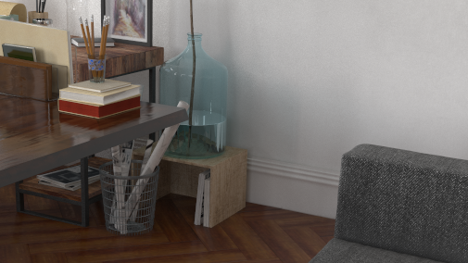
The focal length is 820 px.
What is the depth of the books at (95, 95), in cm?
263.9
